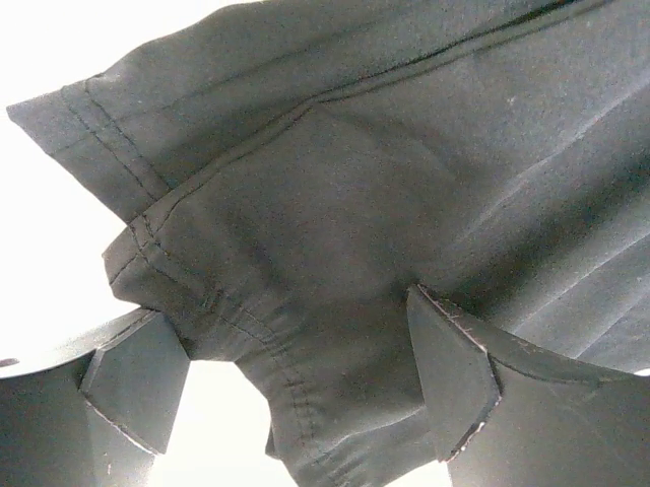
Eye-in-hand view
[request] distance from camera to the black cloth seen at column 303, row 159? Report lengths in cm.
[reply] 10.8 centimetres
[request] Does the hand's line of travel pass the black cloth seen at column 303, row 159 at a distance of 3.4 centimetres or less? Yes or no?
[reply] no
